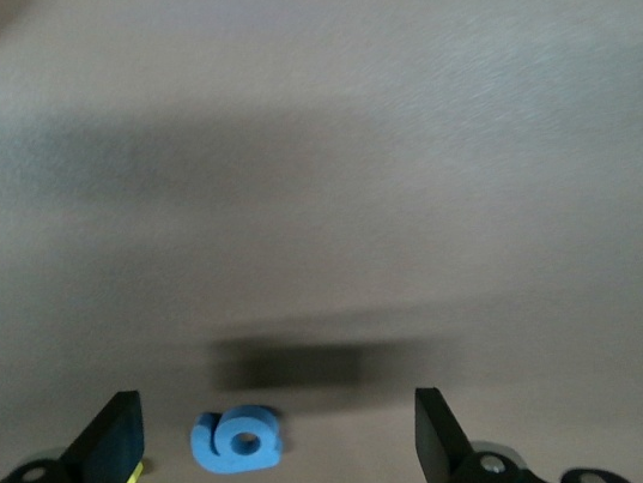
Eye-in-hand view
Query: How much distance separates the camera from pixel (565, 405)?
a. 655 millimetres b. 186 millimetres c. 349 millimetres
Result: b. 186 millimetres
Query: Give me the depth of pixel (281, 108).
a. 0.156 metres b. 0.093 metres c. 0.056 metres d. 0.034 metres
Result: a. 0.156 metres
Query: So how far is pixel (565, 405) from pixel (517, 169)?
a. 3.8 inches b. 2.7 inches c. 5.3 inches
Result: a. 3.8 inches
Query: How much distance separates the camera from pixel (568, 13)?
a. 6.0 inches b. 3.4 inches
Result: a. 6.0 inches
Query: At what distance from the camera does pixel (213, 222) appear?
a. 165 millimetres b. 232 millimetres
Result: a. 165 millimetres
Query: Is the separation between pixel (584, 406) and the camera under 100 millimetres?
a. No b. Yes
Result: a. No
